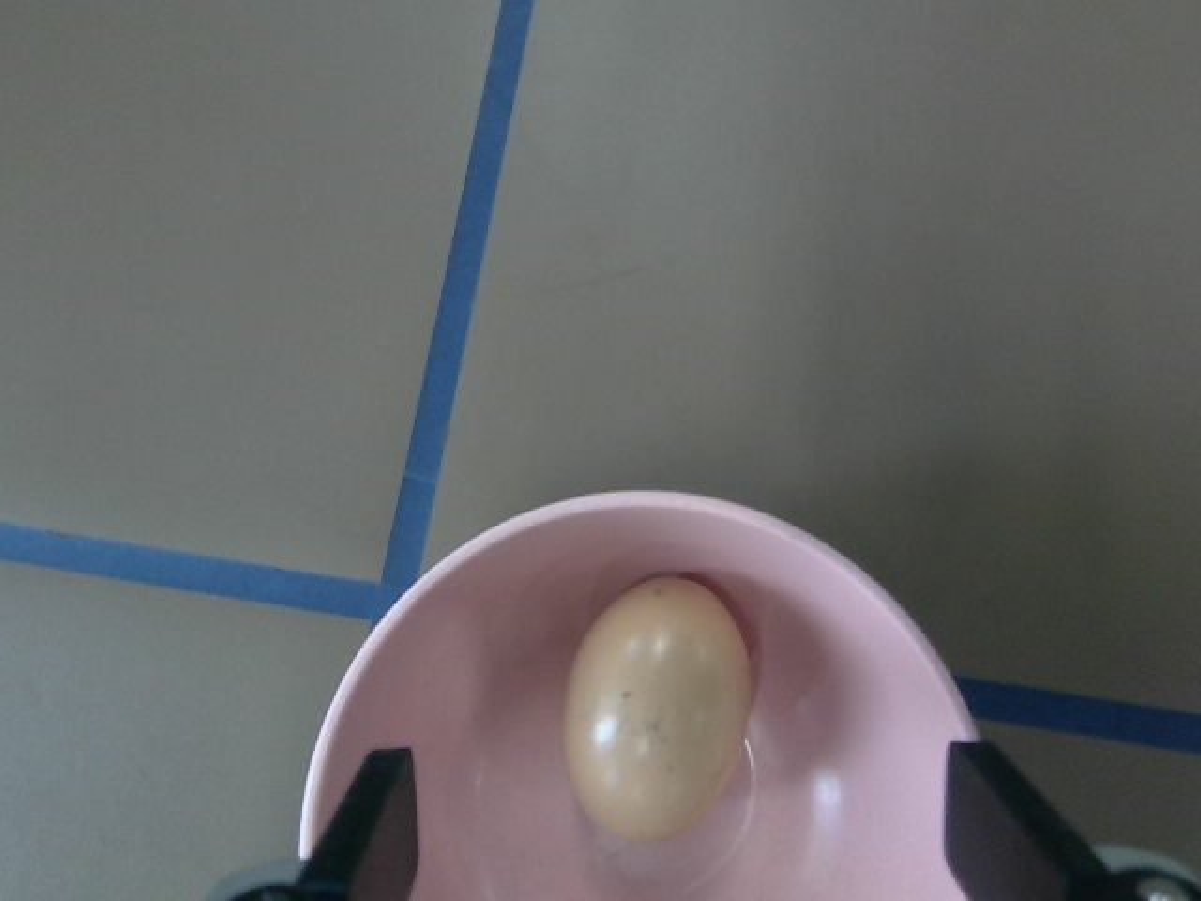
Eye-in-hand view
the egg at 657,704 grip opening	4 cm
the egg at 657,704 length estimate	6 cm
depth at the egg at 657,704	19 cm
